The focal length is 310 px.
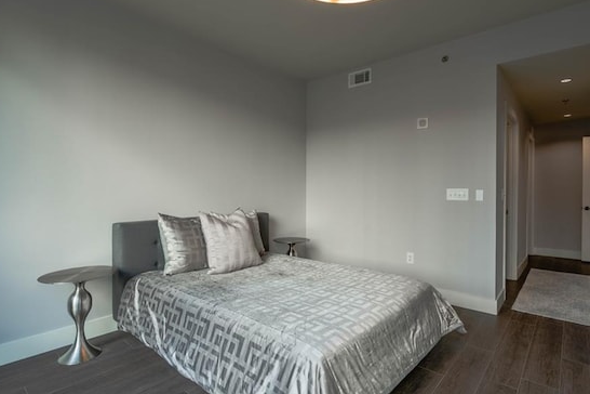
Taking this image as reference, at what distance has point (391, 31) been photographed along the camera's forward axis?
9.89 ft

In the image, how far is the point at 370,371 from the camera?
1523 millimetres

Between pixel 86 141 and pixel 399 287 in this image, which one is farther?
pixel 86 141

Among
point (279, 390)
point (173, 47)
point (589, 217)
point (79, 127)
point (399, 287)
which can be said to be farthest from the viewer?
point (589, 217)

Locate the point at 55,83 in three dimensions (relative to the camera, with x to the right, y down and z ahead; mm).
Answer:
(-1837, -872, 2473)

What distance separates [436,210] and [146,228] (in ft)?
9.60

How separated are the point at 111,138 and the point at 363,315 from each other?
2515mm

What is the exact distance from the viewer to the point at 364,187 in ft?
12.9

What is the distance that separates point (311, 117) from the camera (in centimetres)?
455

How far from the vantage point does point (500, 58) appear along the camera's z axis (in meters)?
2.87

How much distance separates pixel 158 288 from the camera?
233cm

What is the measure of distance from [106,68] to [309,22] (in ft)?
6.05

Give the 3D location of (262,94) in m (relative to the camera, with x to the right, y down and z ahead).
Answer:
(-0.42, -1.32, 3.99)

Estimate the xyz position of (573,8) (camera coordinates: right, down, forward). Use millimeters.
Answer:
(2419, -1637, 2493)

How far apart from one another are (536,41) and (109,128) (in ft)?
12.8

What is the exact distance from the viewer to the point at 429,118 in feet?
11.0

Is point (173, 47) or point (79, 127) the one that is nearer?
point (79, 127)

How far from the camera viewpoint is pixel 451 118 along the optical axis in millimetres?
3194

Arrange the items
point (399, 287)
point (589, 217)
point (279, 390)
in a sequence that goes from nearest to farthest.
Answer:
point (279, 390), point (399, 287), point (589, 217)

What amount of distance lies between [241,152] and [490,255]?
9.64 feet

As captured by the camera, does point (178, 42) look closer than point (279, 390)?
No

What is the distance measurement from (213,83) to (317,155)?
173 cm

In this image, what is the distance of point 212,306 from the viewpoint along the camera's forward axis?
190 cm
